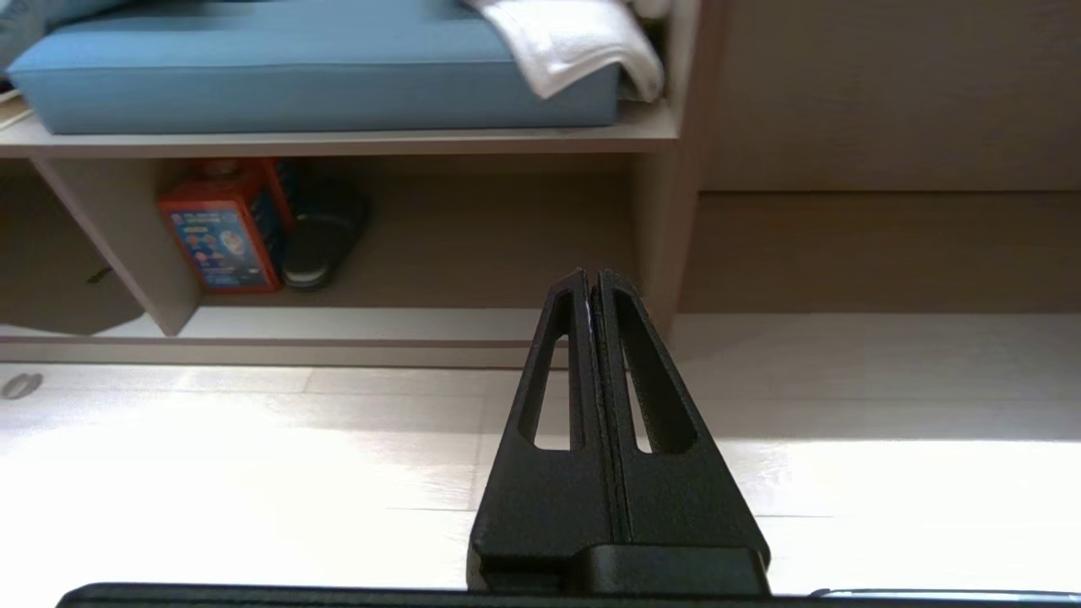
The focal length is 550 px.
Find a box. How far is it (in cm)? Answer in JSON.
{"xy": [220, 212], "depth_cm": 87.5}
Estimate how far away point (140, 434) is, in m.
0.881
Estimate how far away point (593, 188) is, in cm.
117.4
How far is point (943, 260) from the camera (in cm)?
109.2
